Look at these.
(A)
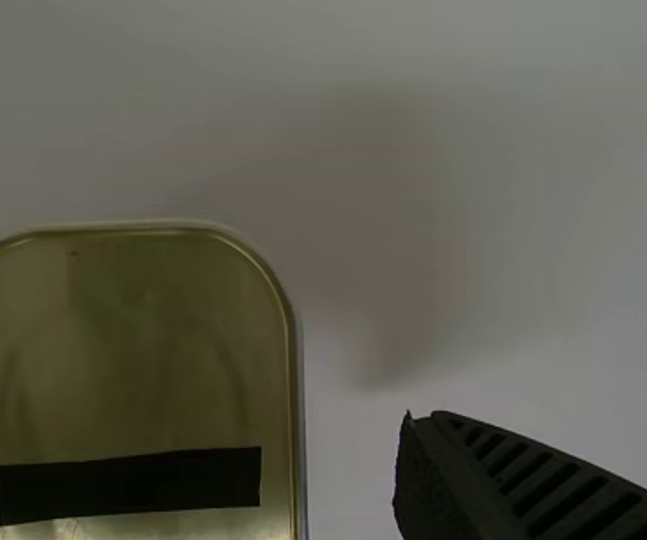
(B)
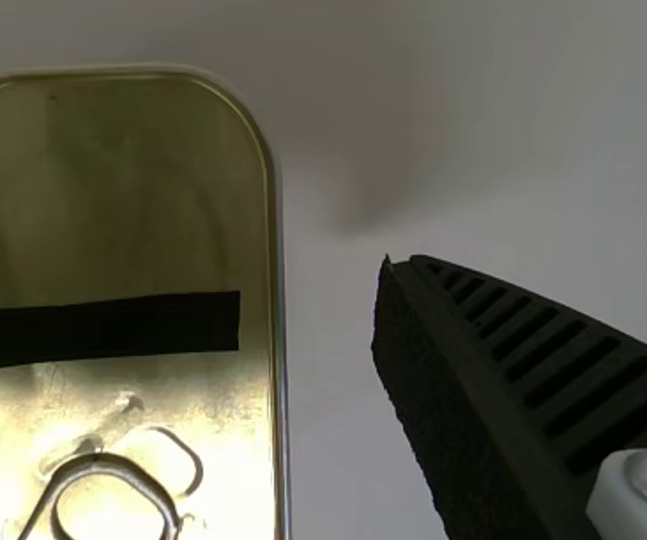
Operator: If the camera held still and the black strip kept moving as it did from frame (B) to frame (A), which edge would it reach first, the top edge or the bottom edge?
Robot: the bottom edge
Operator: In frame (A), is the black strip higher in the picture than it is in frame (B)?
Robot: no
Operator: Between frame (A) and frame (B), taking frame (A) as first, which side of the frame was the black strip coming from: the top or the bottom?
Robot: the bottom
